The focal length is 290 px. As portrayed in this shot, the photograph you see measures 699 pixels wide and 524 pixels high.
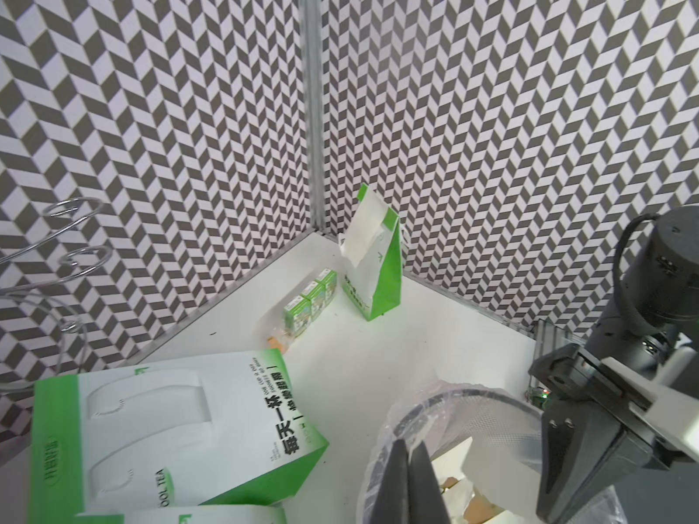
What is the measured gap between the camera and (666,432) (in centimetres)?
11.4

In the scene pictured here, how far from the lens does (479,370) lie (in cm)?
59.7

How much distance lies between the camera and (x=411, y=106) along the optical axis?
0.628m

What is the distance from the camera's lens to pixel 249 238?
74.0 cm

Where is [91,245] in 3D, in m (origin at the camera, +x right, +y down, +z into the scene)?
(-0.370, -0.019, 0.498)

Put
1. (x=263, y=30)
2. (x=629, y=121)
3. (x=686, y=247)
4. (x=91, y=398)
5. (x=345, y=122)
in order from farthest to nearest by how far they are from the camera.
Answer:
(x=345, y=122)
(x=263, y=30)
(x=629, y=121)
(x=91, y=398)
(x=686, y=247)

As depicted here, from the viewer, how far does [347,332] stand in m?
0.657

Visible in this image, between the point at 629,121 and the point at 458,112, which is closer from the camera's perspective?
the point at 629,121

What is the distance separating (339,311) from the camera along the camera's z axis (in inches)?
27.43

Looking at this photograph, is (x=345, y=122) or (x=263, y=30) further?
(x=345, y=122)

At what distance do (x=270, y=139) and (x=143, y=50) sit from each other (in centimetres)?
24.7

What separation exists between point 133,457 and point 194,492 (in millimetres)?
69

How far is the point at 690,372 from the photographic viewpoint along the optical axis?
0.115 m

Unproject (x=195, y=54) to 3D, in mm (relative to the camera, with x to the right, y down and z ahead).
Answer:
(-226, -292, 509)

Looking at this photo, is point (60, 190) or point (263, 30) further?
point (263, 30)

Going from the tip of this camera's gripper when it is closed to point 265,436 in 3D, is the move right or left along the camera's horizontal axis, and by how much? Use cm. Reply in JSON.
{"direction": "left", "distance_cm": 11.9}

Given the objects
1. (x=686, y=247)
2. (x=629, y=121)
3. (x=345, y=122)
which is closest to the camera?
(x=686, y=247)

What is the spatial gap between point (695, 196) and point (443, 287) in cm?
53.5

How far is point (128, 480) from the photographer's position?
307 mm

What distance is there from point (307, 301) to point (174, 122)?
353 mm

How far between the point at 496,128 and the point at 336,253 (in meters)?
0.486

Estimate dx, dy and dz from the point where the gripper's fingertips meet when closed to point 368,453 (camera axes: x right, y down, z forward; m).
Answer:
(0.018, 0.251, 0.393)

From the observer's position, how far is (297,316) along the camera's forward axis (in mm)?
609

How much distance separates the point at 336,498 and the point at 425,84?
2.351ft

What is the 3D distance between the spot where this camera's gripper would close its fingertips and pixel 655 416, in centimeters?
14.3

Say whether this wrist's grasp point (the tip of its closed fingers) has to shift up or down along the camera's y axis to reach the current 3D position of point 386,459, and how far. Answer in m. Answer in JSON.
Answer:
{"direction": "down", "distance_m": 0.104}

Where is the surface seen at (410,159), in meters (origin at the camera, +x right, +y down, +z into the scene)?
(0.150, -0.223, 0.685)
